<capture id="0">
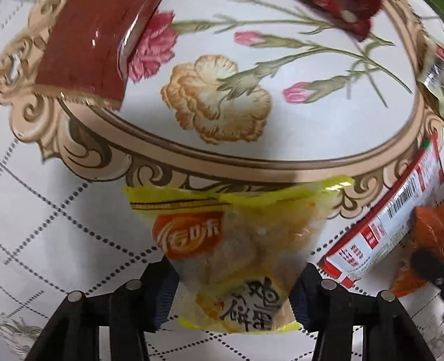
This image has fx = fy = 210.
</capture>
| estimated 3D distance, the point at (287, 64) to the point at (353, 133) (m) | 0.051 |
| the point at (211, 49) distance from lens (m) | 0.087 |
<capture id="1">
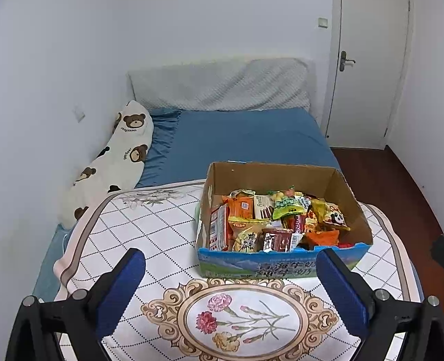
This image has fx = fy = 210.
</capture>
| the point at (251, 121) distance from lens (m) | 1.504 |
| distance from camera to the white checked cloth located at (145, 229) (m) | 0.469 |
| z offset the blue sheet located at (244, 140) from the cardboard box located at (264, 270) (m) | 0.984 |
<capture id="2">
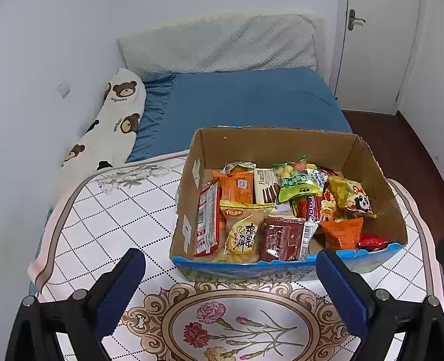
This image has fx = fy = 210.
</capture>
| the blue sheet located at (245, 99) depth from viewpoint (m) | 1.172 |
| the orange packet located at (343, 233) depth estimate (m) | 0.285 |
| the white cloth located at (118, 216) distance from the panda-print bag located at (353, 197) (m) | 0.427 |
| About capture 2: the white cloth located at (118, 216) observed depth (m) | 0.376 |
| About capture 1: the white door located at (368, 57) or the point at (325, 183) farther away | white door located at (368, 57) |
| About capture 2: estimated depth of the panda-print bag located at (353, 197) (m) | 0.295 |
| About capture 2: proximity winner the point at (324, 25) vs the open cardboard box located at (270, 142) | open cardboard box located at (270, 142) |
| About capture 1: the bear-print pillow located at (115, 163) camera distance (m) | 1.151 |
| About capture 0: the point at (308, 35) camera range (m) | 0.084 |
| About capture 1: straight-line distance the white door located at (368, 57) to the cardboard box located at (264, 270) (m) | 1.959 |
